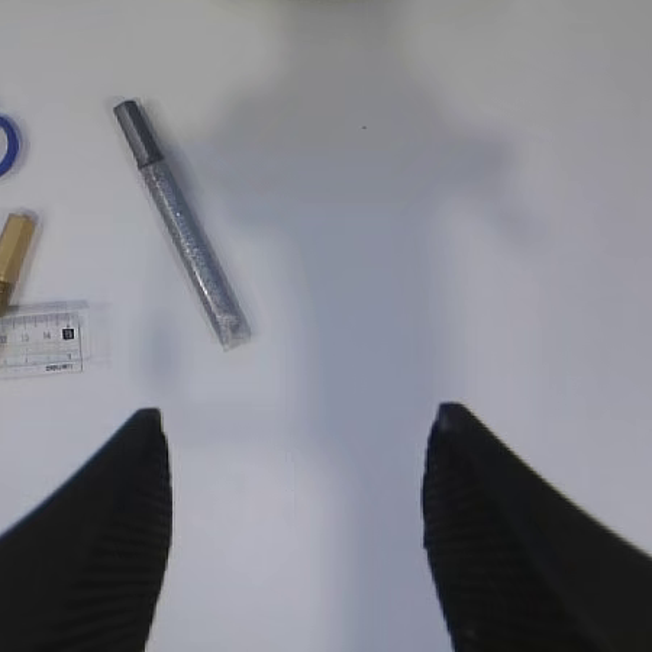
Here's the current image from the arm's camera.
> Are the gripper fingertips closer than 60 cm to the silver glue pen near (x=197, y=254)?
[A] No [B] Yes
B
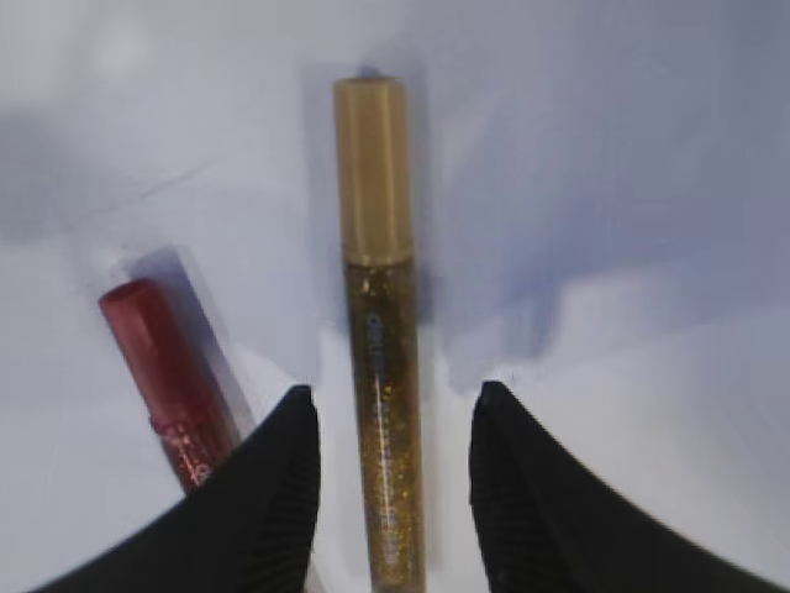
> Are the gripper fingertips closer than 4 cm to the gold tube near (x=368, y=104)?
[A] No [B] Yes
A
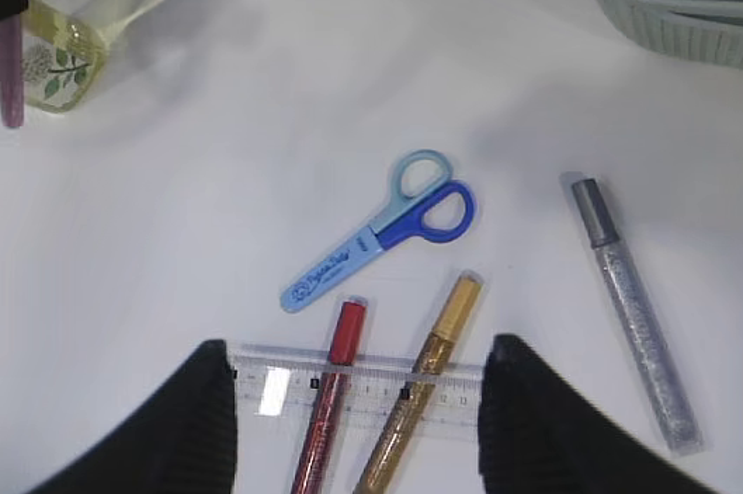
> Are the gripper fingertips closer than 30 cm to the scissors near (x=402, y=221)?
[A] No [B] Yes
B
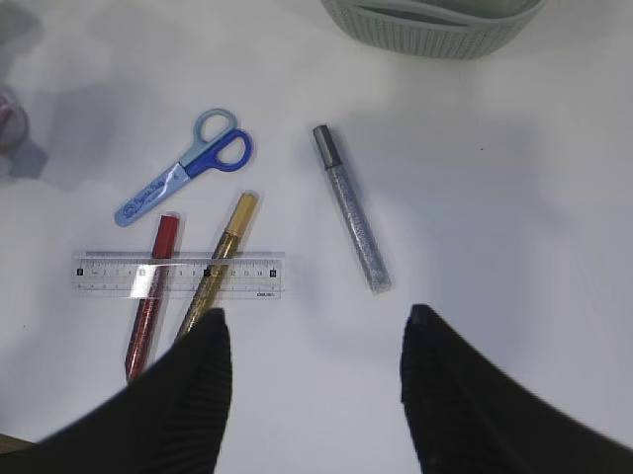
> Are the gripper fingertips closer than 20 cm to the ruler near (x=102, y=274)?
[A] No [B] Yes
A
